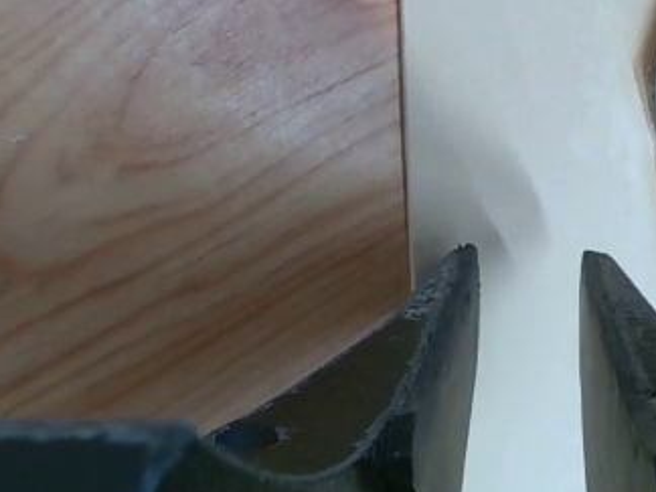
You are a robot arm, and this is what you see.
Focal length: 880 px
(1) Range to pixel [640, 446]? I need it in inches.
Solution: 2.7 in
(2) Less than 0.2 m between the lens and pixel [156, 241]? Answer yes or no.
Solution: Yes
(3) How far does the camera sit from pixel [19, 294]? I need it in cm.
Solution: 11.8 cm
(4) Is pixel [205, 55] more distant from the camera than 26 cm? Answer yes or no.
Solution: No
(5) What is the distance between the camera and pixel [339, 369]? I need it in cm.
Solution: 9.7 cm
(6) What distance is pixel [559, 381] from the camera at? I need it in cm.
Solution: 17.8 cm
